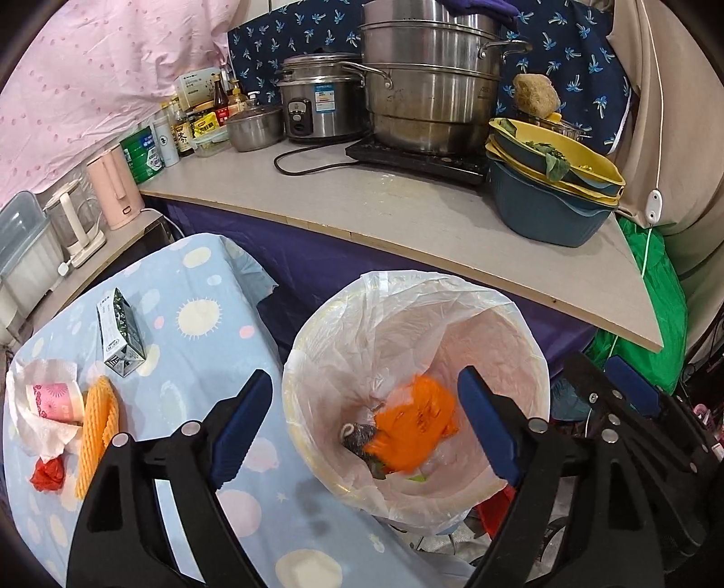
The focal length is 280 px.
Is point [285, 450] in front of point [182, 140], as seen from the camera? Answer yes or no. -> yes
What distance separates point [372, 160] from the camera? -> 19.9 inches
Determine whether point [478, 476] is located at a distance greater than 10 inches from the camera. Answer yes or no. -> no
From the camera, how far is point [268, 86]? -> 34.5 inches
